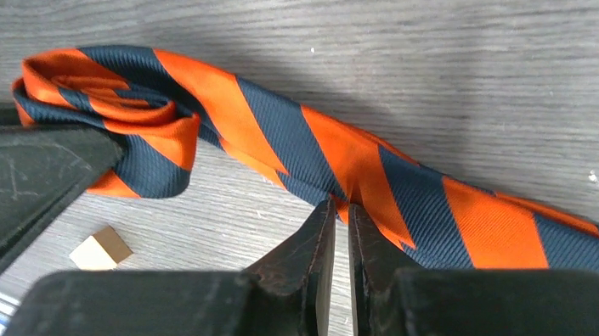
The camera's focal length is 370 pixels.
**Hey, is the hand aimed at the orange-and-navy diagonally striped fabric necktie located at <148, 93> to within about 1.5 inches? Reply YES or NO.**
NO

